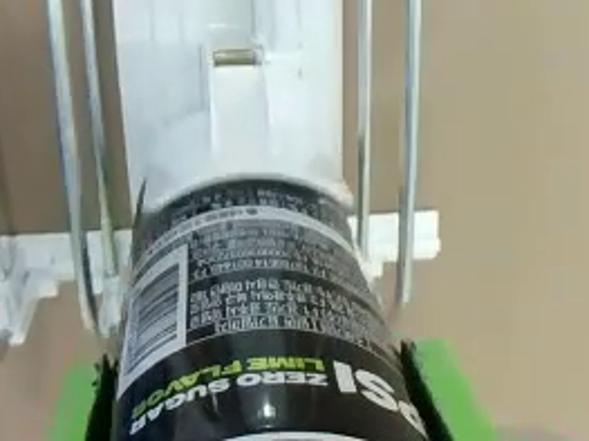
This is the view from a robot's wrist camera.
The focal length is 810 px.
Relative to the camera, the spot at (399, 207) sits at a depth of 26.3 cm.
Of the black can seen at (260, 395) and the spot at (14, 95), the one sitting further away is the spot at (14, 95).
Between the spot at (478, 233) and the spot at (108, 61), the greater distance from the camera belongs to the spot at (478, 233).
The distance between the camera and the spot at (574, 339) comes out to 29.7 cm.
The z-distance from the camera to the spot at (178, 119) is 22.9 cm.
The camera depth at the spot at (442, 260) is 27.4 cm.
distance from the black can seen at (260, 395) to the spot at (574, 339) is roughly 21.8 cm
